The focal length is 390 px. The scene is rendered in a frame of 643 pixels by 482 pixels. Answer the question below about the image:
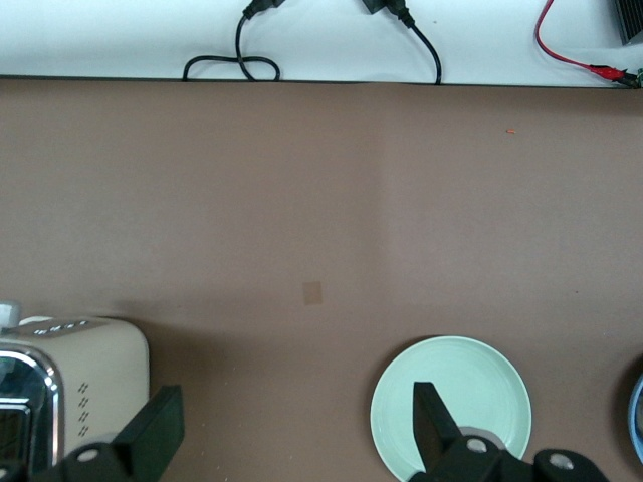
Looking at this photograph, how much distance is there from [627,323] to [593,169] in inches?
8.23

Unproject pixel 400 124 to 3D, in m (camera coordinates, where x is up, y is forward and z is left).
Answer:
(0.164, 0.525, -0.102)

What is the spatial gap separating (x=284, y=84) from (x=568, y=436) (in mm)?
596

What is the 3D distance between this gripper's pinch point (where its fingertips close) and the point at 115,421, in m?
0.349

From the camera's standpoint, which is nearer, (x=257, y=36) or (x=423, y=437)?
(x=423, y=437)

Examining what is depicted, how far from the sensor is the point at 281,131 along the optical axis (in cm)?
52.6

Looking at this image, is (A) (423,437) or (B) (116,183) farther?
(B) (116,183)

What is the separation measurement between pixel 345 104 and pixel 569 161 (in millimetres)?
311

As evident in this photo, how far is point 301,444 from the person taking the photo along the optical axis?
1.648 feet

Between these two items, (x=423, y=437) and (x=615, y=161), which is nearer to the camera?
(x=423, y=437)

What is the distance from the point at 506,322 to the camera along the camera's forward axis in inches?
20.00

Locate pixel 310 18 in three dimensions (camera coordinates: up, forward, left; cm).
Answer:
(31.3, 53.3, 1.9)

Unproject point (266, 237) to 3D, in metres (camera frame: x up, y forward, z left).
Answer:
(0.011, 0.518, 0.077)

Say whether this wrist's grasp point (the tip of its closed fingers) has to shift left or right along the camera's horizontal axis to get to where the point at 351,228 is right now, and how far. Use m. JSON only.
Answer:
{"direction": "right", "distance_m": 0.045}

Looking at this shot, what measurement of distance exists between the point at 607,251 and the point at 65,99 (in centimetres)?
76.1

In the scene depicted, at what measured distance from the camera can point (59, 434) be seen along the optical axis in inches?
13.09

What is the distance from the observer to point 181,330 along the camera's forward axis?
51.2 cm

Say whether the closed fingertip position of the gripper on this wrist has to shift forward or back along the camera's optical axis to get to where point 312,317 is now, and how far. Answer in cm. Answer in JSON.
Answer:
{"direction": "forward", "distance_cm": 34.7}

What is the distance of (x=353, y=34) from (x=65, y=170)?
43.5cm

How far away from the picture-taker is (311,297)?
0.513m

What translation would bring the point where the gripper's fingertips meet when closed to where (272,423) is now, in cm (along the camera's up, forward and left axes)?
(-16.9, 34.0, 5.7)

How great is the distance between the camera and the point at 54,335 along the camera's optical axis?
1.248 feet

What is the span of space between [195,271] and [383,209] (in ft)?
0.863

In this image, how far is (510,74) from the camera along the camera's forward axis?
527 millimetres

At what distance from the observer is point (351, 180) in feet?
1.710
